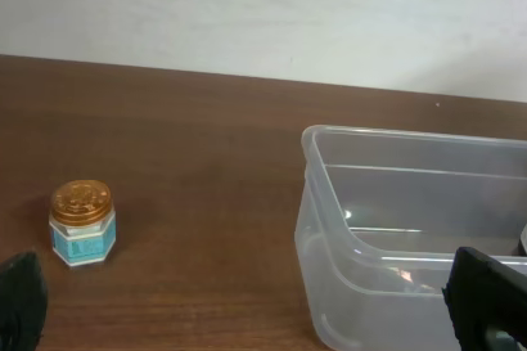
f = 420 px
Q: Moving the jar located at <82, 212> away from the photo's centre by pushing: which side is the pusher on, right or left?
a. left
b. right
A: b
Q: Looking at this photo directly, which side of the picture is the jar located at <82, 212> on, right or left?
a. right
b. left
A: b
